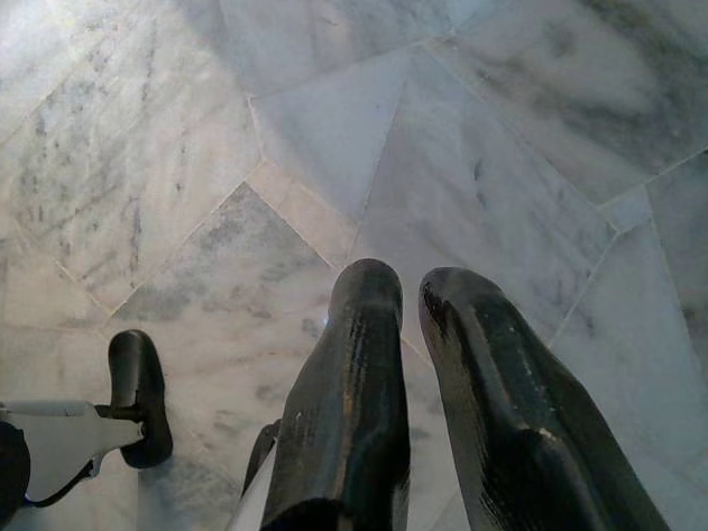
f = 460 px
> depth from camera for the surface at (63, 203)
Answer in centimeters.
Depth: 67.9 centimeters.
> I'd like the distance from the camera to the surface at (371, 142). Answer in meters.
0.652 meters, roughly.
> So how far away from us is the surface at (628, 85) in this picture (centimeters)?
The surface at (628, 85) sits about 63.8 centimeters away.
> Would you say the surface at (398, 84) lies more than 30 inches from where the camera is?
No.
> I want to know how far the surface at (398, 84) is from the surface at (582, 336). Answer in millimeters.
Straight line: 446 millimeters.
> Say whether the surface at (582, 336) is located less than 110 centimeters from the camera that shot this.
Yes.
